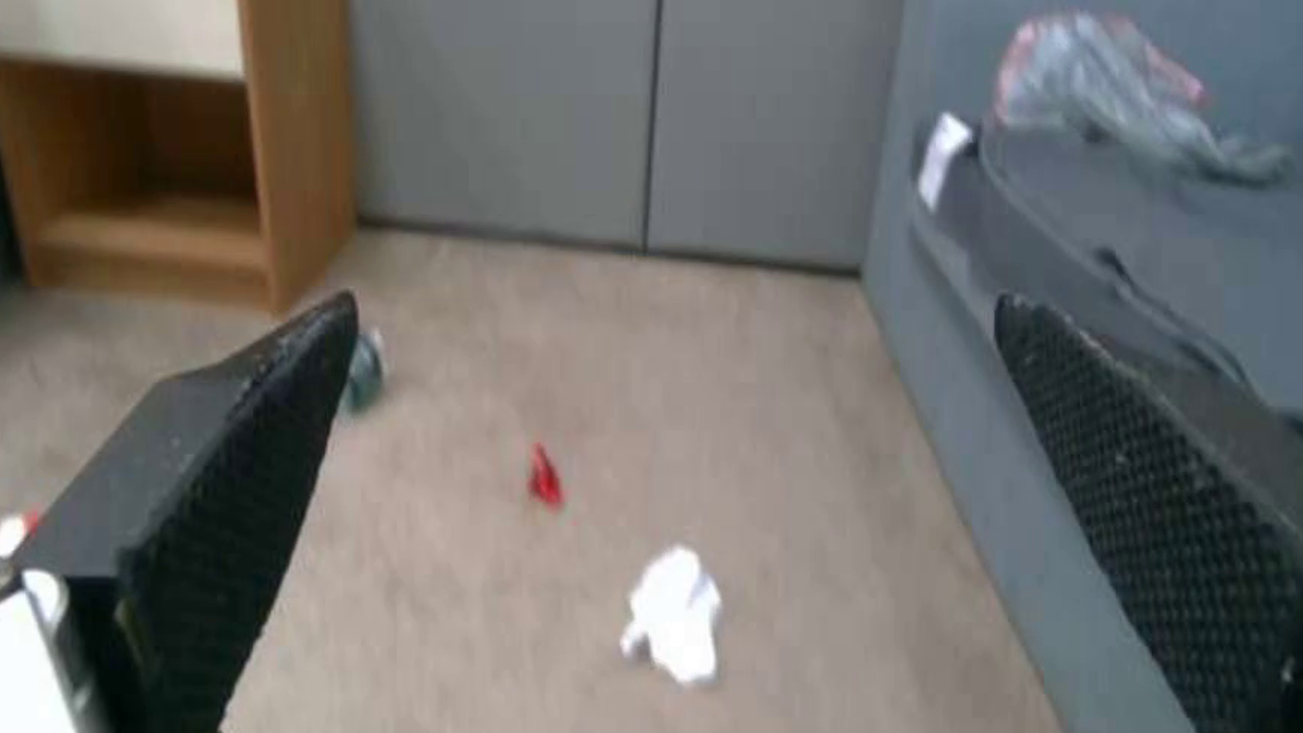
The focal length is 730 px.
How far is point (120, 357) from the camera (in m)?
1.020
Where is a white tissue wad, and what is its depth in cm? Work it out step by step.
Pixel: (674, 600)
Edge pixels: (629, 605), (713, 622)
Apparent size = sqrt((713 - 629)**2 + (622 - 605)**2) = 86 px
Real size ~ 8.1 cm
Distance = focal length * real size / apparent size = 730 * 8.1 / 86 = 68.8 cm
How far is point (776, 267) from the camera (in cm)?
140.8
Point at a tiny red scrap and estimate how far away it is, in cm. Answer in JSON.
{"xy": [545, 483], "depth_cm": 86.3}
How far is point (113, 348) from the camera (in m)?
1.039
